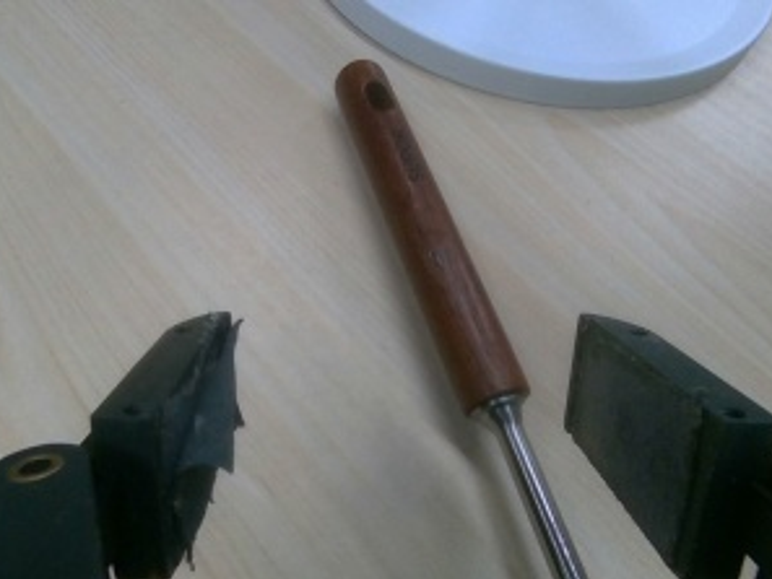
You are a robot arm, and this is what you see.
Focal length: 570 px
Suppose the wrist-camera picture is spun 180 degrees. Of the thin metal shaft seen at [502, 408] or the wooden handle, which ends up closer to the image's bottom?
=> the wooden handle
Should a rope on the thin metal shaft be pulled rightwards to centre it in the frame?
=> no
